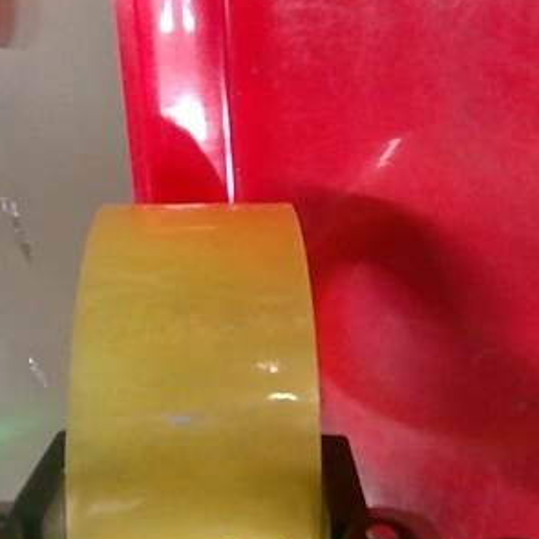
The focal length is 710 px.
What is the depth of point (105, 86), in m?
0.327
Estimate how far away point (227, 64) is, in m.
0.238
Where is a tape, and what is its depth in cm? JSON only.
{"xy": [194, 377], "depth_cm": 12.8}
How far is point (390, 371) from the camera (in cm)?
21.3
